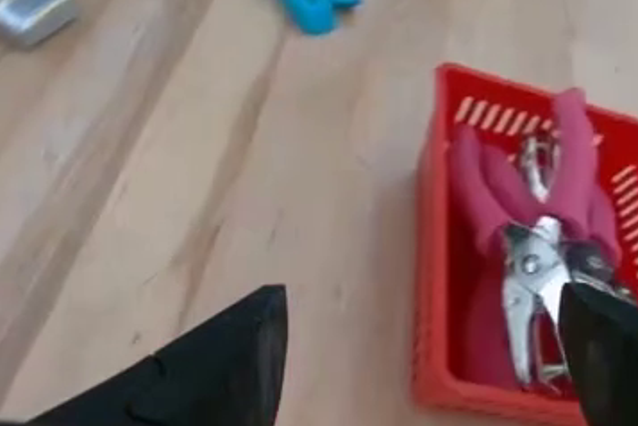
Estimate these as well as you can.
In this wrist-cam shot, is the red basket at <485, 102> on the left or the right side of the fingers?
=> right
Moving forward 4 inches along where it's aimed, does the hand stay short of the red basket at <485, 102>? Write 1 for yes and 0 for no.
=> 1
